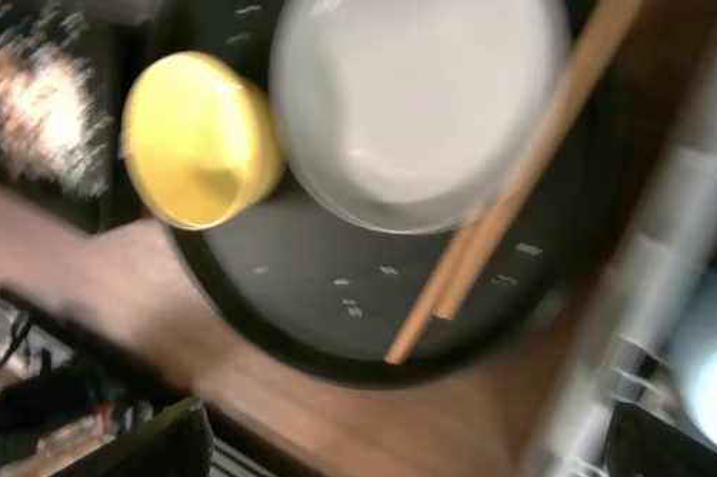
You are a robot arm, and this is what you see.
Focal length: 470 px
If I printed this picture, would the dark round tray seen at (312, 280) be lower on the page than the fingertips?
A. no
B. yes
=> A
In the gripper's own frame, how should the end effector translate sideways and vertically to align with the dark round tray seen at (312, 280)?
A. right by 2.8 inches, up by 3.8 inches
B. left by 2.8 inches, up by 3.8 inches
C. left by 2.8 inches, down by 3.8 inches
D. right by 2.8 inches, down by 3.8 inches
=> C
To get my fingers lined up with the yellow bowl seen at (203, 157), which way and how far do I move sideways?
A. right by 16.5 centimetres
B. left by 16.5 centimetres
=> B
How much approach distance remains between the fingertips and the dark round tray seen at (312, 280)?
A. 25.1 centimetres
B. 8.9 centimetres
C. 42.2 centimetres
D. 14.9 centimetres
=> A
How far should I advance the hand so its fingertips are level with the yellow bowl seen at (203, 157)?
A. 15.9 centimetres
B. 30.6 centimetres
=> B
